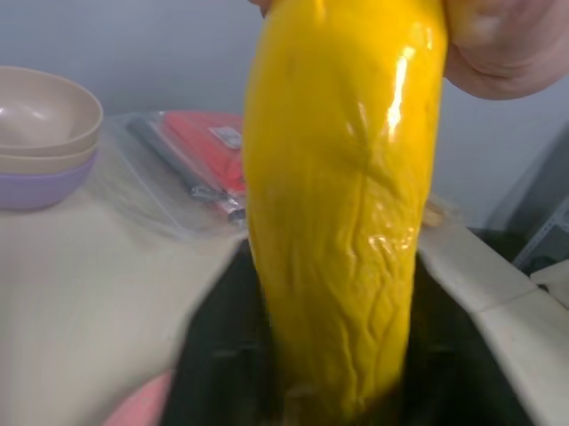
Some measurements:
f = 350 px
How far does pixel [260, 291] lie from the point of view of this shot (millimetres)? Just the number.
63
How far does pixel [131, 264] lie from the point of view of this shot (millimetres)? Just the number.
319
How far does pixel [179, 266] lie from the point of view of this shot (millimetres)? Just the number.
338
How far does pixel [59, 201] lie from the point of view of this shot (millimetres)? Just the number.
345
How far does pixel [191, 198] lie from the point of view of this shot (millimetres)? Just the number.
426
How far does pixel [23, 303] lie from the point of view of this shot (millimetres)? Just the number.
254
